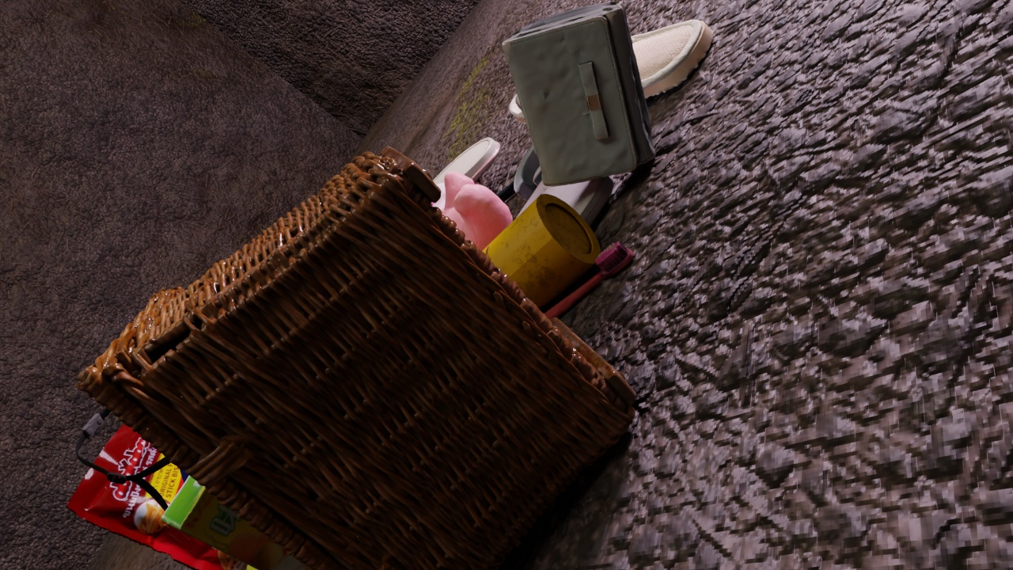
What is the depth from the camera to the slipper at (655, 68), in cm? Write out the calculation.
Edge pixels: (509, 102), (710, 46)
Actual size parallel to the image plane: about 21.3 cm
Size in pixels = sqrt((710 - 509)^2 + (102 - 46)^2) = 209 px
Focal length: about 730 px
Depth = focal length * actual size / size in pixels = 730 * 21.3 / 209 = 74.4 cm
